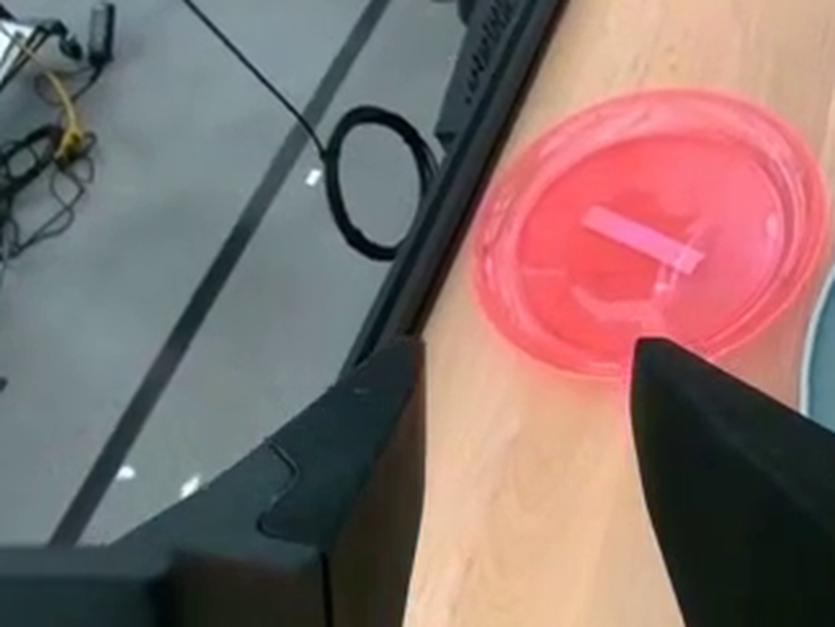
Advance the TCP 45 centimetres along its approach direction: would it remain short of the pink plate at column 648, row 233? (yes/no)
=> No
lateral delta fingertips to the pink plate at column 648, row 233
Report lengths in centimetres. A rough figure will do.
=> Right 7 centimetres
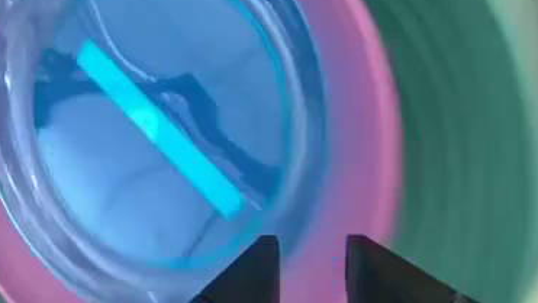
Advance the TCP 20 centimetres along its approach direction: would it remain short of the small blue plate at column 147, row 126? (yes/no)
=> No
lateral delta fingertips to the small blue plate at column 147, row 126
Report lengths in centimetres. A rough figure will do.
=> Left 6 centimetres
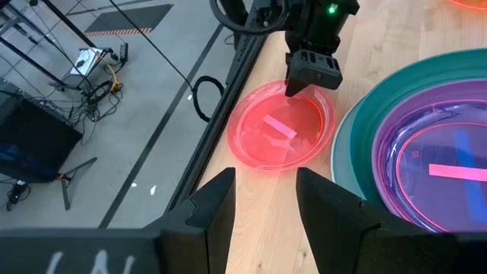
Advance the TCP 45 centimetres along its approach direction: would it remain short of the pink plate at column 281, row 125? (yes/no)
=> No
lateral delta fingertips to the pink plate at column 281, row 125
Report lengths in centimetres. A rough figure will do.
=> Right 4 centimetres
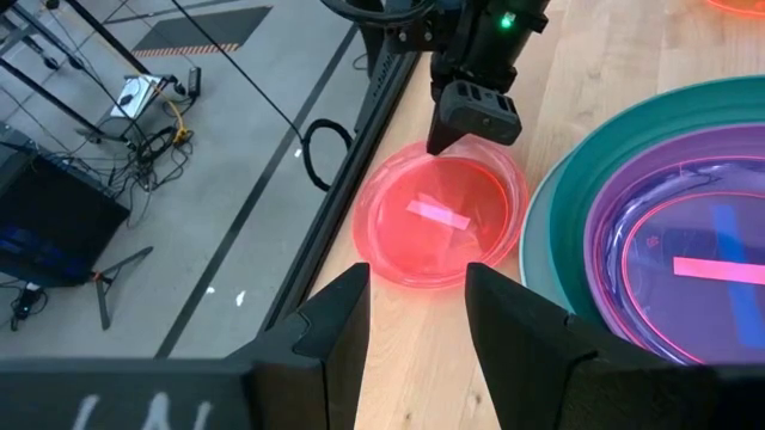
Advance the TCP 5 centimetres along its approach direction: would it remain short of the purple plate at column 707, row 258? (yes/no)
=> Yes
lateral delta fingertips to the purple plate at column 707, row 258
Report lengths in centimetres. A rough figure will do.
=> Right 19 centimetres
